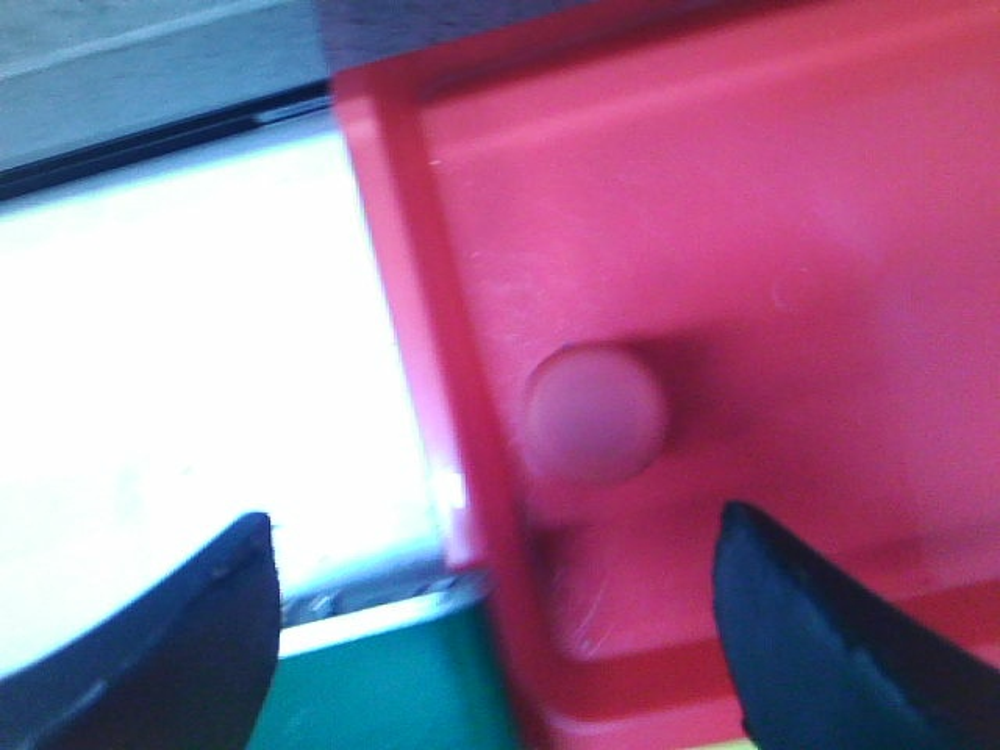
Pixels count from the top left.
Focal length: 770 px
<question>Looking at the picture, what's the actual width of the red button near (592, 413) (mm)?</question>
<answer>36 millimeters.</answer>
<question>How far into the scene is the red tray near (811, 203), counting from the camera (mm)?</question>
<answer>265 millimeters.</answer>
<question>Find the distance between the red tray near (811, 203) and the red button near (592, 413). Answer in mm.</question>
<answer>128 millimeters.</answer>
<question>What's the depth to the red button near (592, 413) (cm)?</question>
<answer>19.4 centimeters.</answer>
